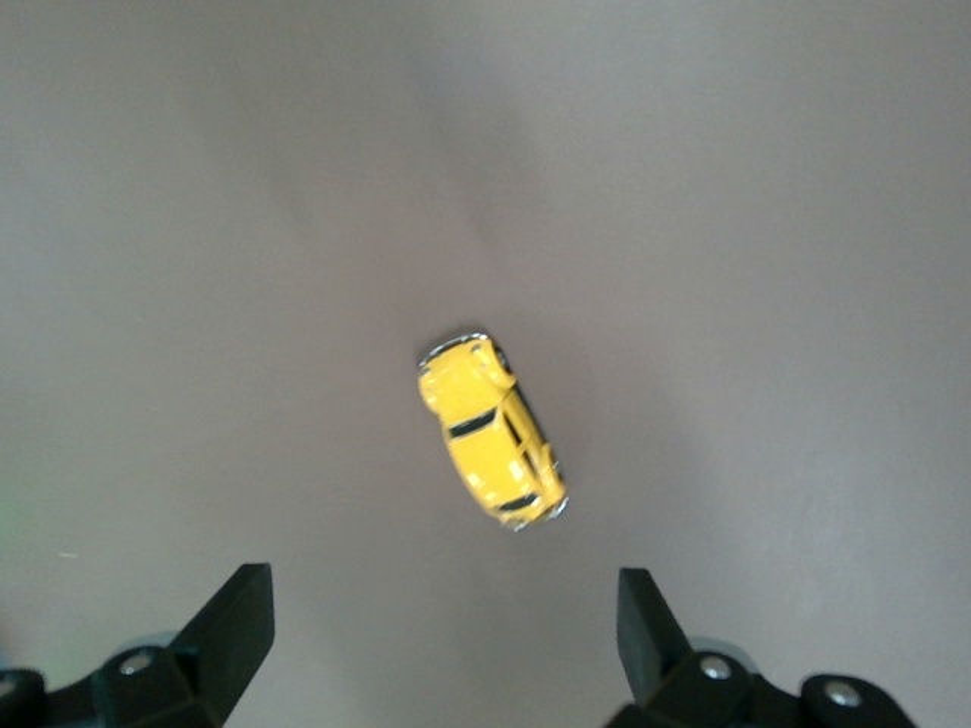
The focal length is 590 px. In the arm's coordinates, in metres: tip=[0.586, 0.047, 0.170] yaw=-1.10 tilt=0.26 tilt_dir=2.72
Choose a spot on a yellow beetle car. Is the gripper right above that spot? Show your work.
Yellow beetle car: pixel (504, 458)
Going straight down, the gripper lands at: (528, 391)
Gap right in the image: about -0.008 m
Gap up in the image: about -0.024 m
Image right, in the arm's axes = (cos(yaw), sin(yaw)) = (cos(-1.10), sin(-1.10)) = (0.454, -0.891)
Image up, in the arm's axes = (-sin(yaw), cos(yaw)) = (0.891, 0.454)
Move = gap right * image right + gap up * image up = -0.008 * (0.454, -0.891) + (-0.024) * (0.891, 0.454) = (-0.025, -0.004) m
New position = tip + move = (0.586, 0.047) + (-0.025, -0.004) = (0.561, 0.043) m
Distance to move = sqrt((-0.025)^2 + (-0.004)^2) = 0.025 m
Lined up (within 0.02 m)? 0.025 >= 0.02, so no
